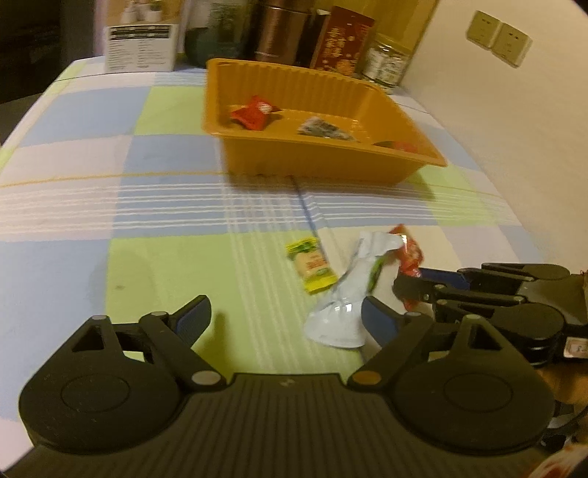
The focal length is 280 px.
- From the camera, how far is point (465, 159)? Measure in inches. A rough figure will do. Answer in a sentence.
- The depth of point (465, 159) is 19in.
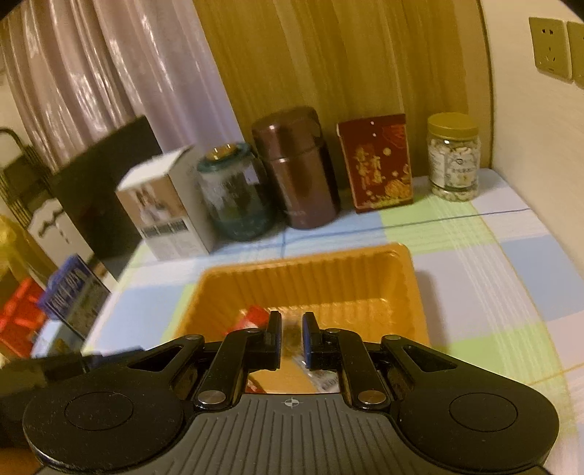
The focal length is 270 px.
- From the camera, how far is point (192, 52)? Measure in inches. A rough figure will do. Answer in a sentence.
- The depth of point (192, 52) is 39in.
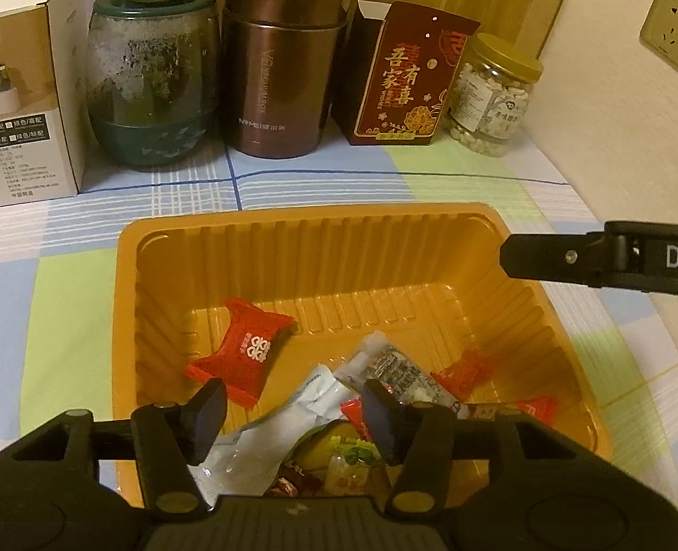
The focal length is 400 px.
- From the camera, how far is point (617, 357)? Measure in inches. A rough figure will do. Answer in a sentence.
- The depth of point (617, 357) is 13in.
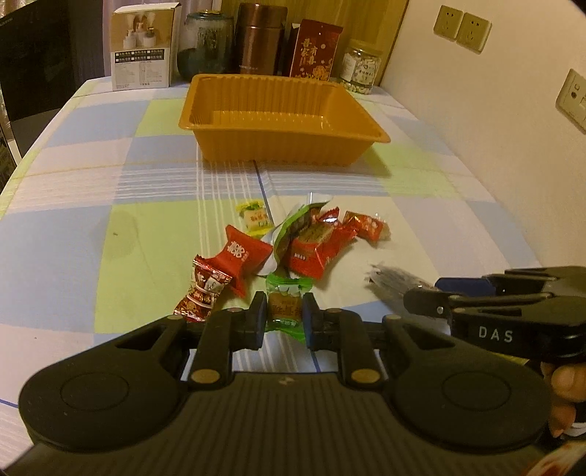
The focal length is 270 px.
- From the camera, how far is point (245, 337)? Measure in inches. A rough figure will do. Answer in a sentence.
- The depth of point (245, 337) is 4in.
